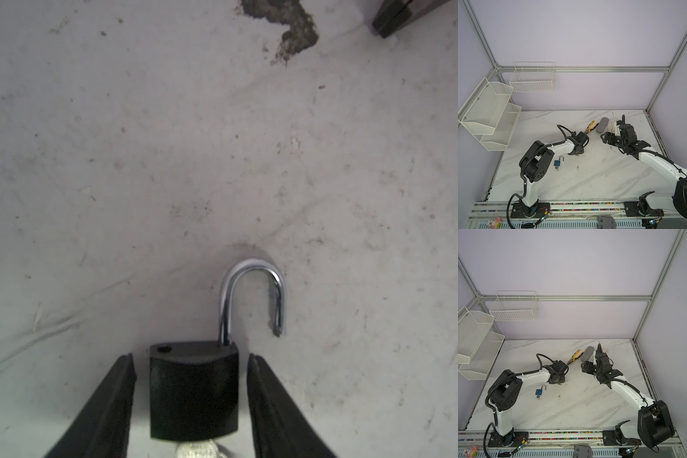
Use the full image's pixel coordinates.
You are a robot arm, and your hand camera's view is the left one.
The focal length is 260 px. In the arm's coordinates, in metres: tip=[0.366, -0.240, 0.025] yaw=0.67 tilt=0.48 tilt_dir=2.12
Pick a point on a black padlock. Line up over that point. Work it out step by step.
Black padlock: pixel (195, 390)
Going straight down, the gripper lands at: (191, 374)
Offset right in the image ≈ 0.000 m
Offset up in the image ≈ -0.001 m
Image right, in the arm's axes = (cos(yaw), sin(yaw)) = (cos(0.67), sin(0.67)) = (0.784, 0.621)
Image up, in the arm's axes = (-sin(yaw), cos(yaw)) = (-0.621, 0.784)
Move = offset right × image right + offset up × image up = 0.000 × (0.784, 0.621) + (-0.001) × (-0.621, 0.784) = (0.001, -0.001) m
New position = tip + move = (0.366, -0.240) + (0.001, -0.001) = (0.367, -0.241) m
Distance to move = √(0.001² + (-0.001)²) = 0.001 m
Lined up before moving (within 0.02 m)? 0.001 < 0.02, so yes
